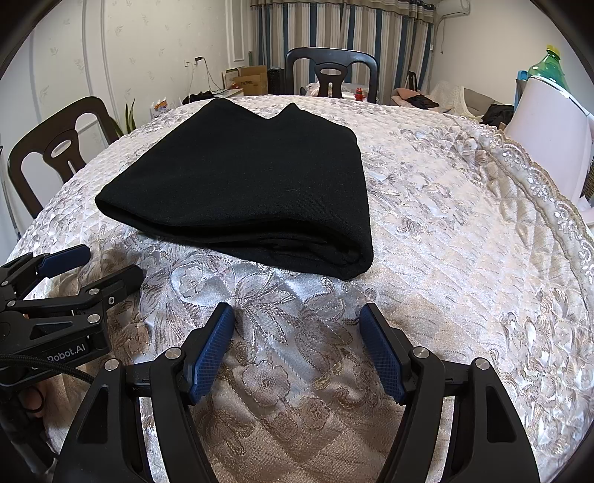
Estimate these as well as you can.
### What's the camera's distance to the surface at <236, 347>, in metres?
About 0.100 m from the camera.

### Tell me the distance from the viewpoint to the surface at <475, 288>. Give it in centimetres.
That's 10.8 cm.

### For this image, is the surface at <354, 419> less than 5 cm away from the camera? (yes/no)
no

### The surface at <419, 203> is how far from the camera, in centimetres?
Close to 16.4 cm.

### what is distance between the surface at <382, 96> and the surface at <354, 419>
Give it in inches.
Estimated: 163.1 in.

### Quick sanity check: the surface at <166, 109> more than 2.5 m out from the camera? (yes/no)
no

